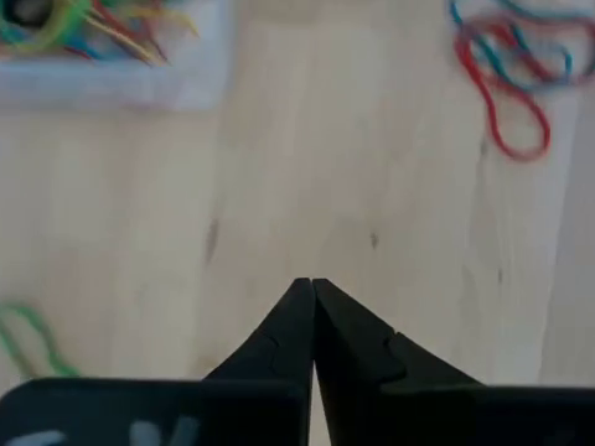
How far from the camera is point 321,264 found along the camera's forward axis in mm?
220

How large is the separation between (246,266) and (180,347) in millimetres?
58

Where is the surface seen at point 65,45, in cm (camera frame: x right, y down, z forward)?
(-12.4, -9.5, 20.3)

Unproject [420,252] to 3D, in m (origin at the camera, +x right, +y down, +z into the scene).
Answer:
(0.065, 0.016, 0.221)

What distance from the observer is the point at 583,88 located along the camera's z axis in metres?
0.224

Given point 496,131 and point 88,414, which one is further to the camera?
point 496,131

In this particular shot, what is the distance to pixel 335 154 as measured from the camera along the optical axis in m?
0.220

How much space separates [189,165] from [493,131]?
0.540 feet

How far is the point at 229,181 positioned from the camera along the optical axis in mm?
218

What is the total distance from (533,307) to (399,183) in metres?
0.097

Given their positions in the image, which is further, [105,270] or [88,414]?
[105,270]

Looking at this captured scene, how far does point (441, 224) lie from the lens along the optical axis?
0.727 feet

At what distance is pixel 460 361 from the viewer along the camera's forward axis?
0.222m

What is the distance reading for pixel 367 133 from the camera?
22.1 centimetres

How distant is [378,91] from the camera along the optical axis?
8.69 inches

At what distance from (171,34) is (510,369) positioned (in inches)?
10.17

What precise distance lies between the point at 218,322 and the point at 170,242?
5.2 centimetres

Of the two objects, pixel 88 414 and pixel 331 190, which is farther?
pixel 331 190

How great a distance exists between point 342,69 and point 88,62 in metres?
0.139

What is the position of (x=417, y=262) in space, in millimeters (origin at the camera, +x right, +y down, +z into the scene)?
(63, 21, 221)

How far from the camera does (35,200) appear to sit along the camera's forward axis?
0.705 ft
